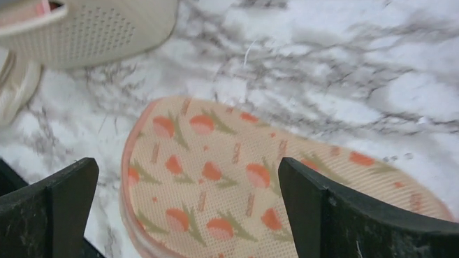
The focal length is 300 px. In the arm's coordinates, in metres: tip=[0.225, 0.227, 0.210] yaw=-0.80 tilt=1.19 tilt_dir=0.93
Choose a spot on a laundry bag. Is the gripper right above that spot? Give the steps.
Laundry bag: at (216, 194)
Going straight down, the gripper lands at: (255, 190)
Offset right in the image: about -0.042 m
Offset up in the image: about -0.003 m
Image right, in the arm's axes = (cos(yaw), sin(yaw)) = (cos(-0.80), sin(-0.80)) = (0.697, -0.717)
Image up, in the arm's axes = (-sin(yaw), cos(yaw)) = (0.717, 0.697)
Move = offset right * image right + offset up * image up = -0.042 * (0.697, -0.717) + (-0.003) * (0.717, 0.697) = (-0.031, 0.028) m
New position = tip + move = (0.225, 0.227) + (-0.031, 0.028) = (0.194, 0.255) m
Length of the move = sqrt((-0.031)^2 + 0.028^2) = 0.042 m
Lined up (within 0.02 m)? 0.042 >= 0.02, so no
